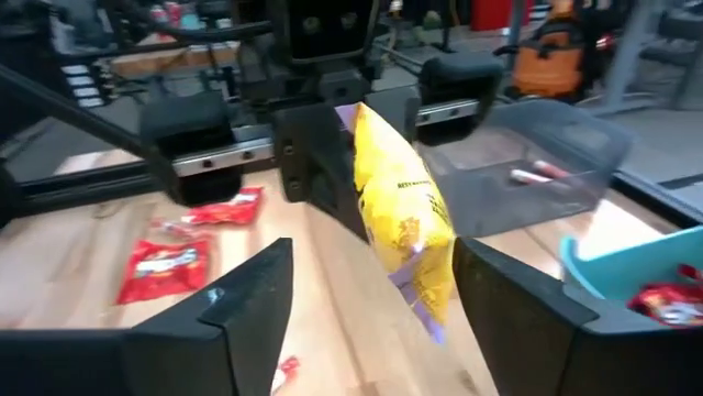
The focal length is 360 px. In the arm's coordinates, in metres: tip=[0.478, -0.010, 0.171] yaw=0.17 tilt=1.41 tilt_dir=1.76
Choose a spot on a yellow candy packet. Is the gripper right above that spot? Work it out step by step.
Yellow candy packet: pixel (401, 202)
Going straight down, the gripper lands at: (385, 256)
Gap right in the picture: about 0.005 m
Gap up in the picture: about 0.000 m
Picture right, in the arm's axes = (cos(yaw), sin(yaw)) = (cos(0.17), sin(0.17)) = (0.986, 0.169)
Picture up, in the arm's axes = (-sin(yaw), cos(yaw)) = (-0.169, 0.986)
Move = gap right * picture right + gap up * picture up = 0.005 * (0.986, 0.169) + 0.000 * (-0.169, 0.986) = (0.005, 0.001) m
Goal = tip + move = (0.478, -0.010) + (0.005, 0.001) = (0.483, -0.009) m
Length of the move = sqrt(0.005^2 + 0.001^2) = 0.005 m
Lined up (within 0.02 m)? 0.005 < 0.02, so yes
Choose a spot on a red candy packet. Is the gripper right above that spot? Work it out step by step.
Red candy packet: pixel (235, 212)
Going straight down, the gripper lands at: (385, 256)
Gap right in the picture: about -0.164 m
Gap up in the picture: about 0.274 m
Picture right, in the arm's axes = (cos(yaw), sin(yaw)) = (cos(0.17), sin(0.17)) = (0.986, 0.169)
Picture up, in the arm's axes = (-sin(yaw), cos(yaw)) = (-0.169, 0.986)
Move = gap right * picture right + gap up * picture up = -0.164 * (0.986, 0.169) + 0.274 * (-0.169, 0.986) = (-0.208, 0.242) m
Goal = tip + move = (0.478, -0.010) + (-0.208, 0.242) = (0.270, 0.232) m
Length of the move = sqrt((-0.208)^2 + 0.242^2) = 0.319 m
Lined up (within 0.02 m)? 0.319 >= 0.02, so no
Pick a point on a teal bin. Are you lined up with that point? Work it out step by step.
Teal bin: pixel (613, 274)
Going straight down, the gripper lands at: (385, 256)
Gap right in the picture: about 0.180 m
Gap up in the picture: about 0.121 m (as if seen from straight overhead; perspective puts the point's pixel below the landing spot)
Picture right, in the arm's axes = (cos(yaw), sin(yaw)) = (cos(0.17), sin(0.17)) = (0.986, 0.169)
Picture up, in the arm's axes = (-sin(yaw), cos(yaw)) = (-0.169, 0.986)
Move = gap right * picture right + gap up * picture up = 0.180 * (0.986, 0.169) + 0.121 * (-0.169, 0.986) = (0.157, 0.150) m
Goal = tip + move = (0.478, -0.010) + (0.157, 0.150) = (0.635, 0.140) m
Length of the move = sqrt(0.157^2 + 0.150^2) = 0.217 m
Lined up (within 0.02 m)? 0.217 >= 0.02, so no
